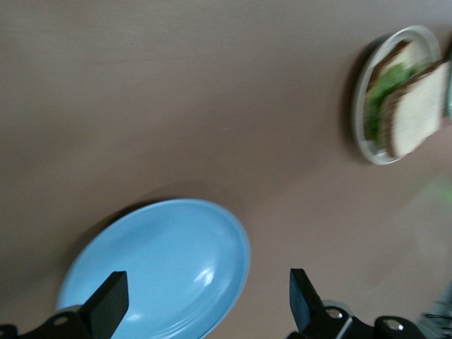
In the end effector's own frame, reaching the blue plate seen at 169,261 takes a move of 6 centimetres to the left, 5 centimetres down and 14 centimetres forward.
